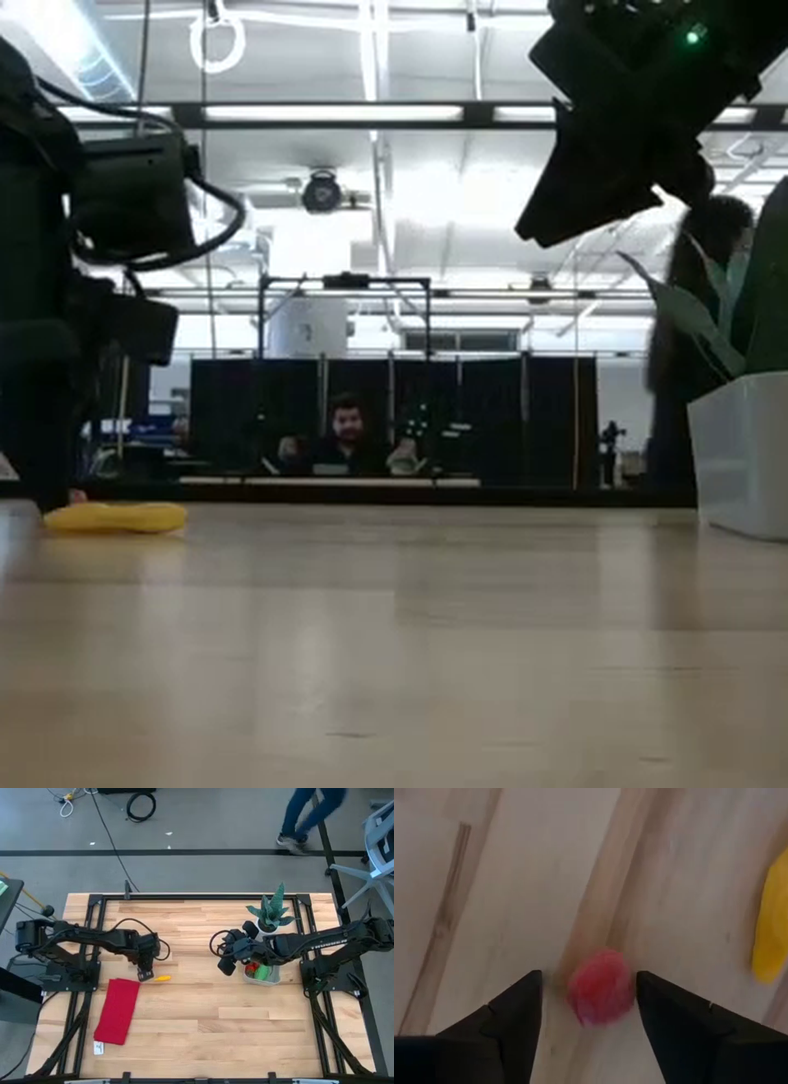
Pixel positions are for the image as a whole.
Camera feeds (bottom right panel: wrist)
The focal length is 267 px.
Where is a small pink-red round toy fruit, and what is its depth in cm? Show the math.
Pixel: (601, 988)
Endpoints: (570, 1006), (631, 972)
Size in pixels = sqrt((631 - 570)^2 + (1006 - 972)^2) = 70 px
Physical size ≈ 2.7 cm
Distance from the camera = focal length * physical size / size in pixels = 267 * 2.7 / 70 = 10.3 cm
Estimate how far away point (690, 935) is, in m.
0.111
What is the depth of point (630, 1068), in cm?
11.9
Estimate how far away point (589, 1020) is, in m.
0.101
